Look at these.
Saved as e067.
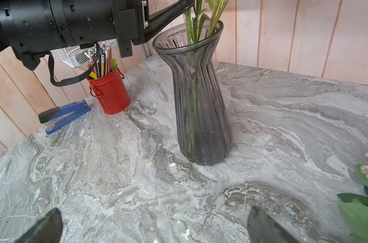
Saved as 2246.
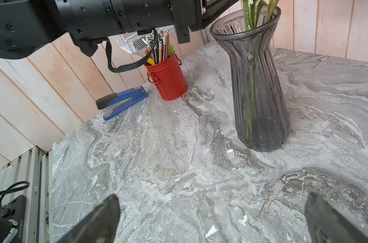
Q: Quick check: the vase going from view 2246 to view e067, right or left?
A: left
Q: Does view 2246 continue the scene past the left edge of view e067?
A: yes
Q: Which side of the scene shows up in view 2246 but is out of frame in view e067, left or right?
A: left
